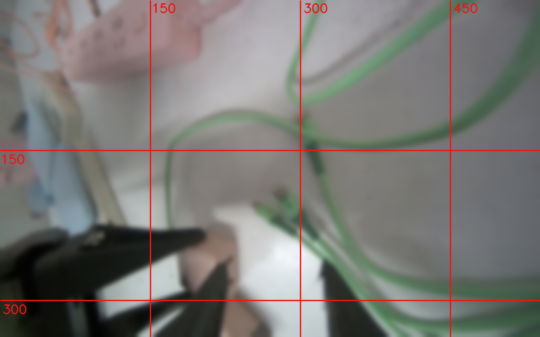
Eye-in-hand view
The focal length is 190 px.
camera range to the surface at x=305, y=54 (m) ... 0.11
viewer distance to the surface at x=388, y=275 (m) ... 0.10
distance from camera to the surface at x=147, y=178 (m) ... 0.23
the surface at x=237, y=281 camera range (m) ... 0.16
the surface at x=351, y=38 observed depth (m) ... 0.10
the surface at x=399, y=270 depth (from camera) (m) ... 0.10
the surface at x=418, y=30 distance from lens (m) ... 0.09
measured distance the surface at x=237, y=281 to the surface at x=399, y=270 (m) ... 0.12
